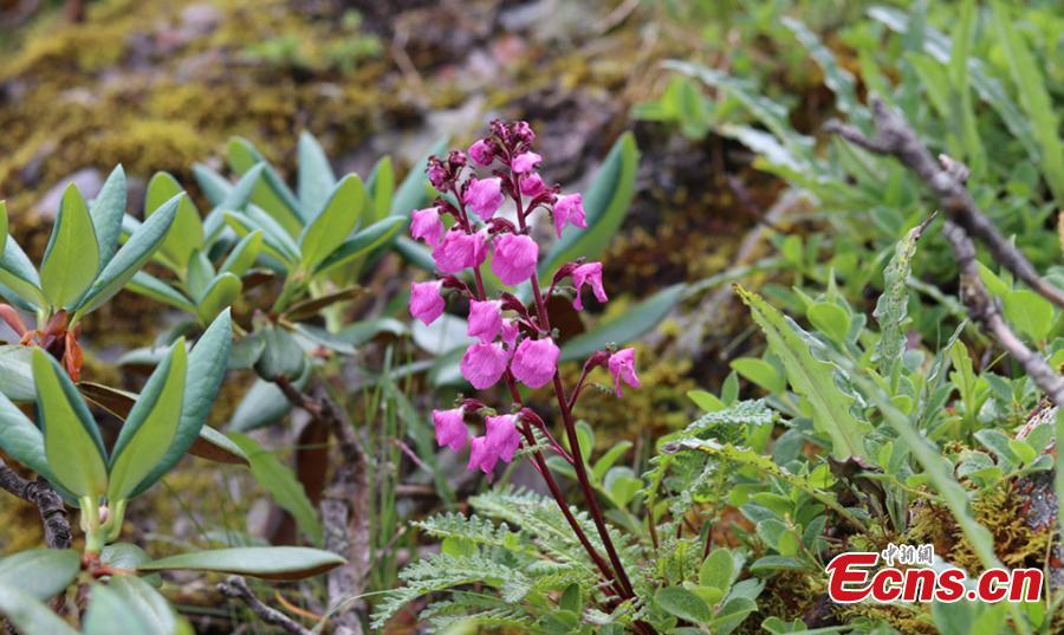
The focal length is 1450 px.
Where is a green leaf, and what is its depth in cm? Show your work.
Location: (253, 561)
Edges: (140, 568), (345, 561)
Size in pixels = sqrt((345 - 140)^2 + (568 - 561)^2) = 205 px
True size ≈ 7.5 cm
Depth = focal length * true size / size in pixels = 1450 * 7.5 / 205 = 53.0 cm
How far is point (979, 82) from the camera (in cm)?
78.2
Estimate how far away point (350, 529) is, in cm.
68.1
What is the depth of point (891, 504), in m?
0.559
